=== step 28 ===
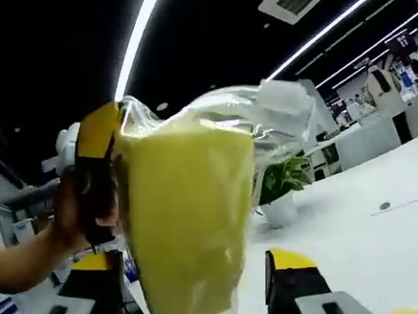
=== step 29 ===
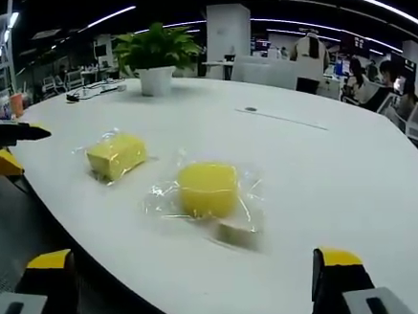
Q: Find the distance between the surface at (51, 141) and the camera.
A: Looking through the camera, the surface at (51, 141) is about 452 millimeters away.
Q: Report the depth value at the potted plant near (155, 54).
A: The depth of the potted plant near (155, 54) is 726 millimeters.
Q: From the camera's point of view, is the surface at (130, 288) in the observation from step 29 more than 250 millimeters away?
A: No.
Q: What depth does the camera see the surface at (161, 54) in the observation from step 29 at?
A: Relative to the camera, the surface at (161, 54) in the observation from step 29 sits at a depth of 734 millimeters.
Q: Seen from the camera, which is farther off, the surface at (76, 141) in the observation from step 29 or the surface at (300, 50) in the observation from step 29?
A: Ranking the surface at (76, 141) in the observation from step 29 and the surface at (300, 50) in the observation from step 29 by depth, the farther comes out as the surface at (300, 50) in the observation from step 29.
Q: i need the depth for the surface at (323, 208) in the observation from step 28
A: Along the camera's viewing axis, the surface at (323, 208) in the observation from step 28 is 697 millimeters out.
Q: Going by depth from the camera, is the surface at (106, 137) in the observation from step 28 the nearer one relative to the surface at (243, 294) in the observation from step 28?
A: Yes.
